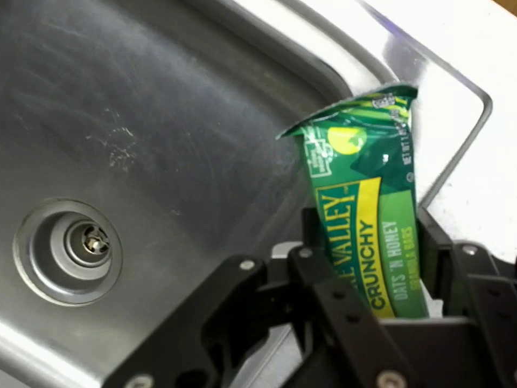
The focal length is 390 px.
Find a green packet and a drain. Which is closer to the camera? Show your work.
Green packet: pixel (357, 147), depth ≈ 14.5 cm
Drain: pixel (65, 247), depth ≈ 42.8 cm
Depths: 14.5 < 42.8
Closer to the camera: green packet
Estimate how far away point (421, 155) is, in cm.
23.8
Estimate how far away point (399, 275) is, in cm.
15.3
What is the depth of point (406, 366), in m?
0.072
